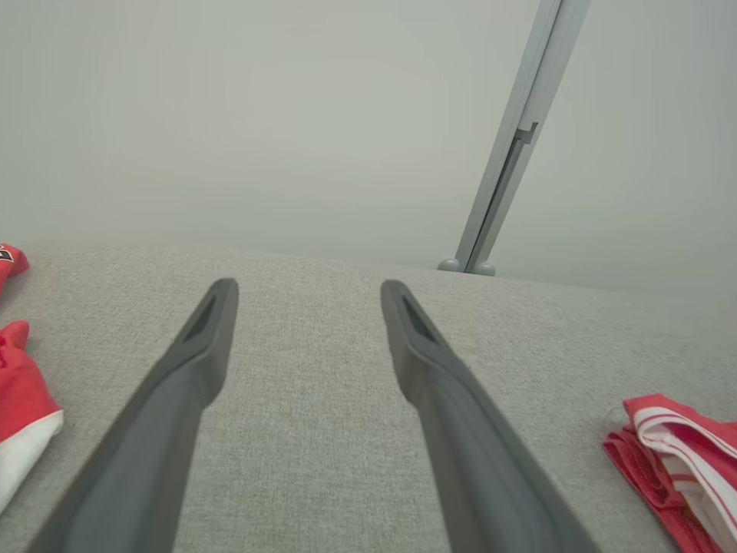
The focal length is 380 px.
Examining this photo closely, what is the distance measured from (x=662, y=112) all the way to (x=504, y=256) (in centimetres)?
33.6

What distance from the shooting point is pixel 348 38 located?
1.804 feet

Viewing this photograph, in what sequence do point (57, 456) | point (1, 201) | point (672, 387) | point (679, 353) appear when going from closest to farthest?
1. point (57, 456)
2. point (672, 387)
3. point (679, 353)
4. point (1, 201)

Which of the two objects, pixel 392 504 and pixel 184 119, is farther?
pixel 184 119

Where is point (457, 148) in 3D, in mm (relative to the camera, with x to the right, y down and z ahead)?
(150, -217, 647)

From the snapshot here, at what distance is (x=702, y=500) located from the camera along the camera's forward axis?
201 mm

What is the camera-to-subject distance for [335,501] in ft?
0.623

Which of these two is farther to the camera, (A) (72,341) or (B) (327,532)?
(A) (72,341)

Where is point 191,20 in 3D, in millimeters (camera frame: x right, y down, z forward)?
(-264, -387, 517)

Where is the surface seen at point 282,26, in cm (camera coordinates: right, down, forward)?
(-12.6, -37.6, 53.4)

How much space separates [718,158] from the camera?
2.246 ft

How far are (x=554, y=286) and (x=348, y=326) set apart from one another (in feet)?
0.900

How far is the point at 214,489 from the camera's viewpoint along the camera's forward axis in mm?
182

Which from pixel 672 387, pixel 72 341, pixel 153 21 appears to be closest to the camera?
pixel 72 341

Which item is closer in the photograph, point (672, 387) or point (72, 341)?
point (72, 341)

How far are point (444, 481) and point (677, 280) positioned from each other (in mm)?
963

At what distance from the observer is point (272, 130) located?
0.608m

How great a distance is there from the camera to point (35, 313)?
0.858ft

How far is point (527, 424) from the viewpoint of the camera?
0.833 feet

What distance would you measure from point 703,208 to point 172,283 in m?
0.898

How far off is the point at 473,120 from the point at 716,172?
44.8 cm

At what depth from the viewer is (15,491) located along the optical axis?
15.5cm
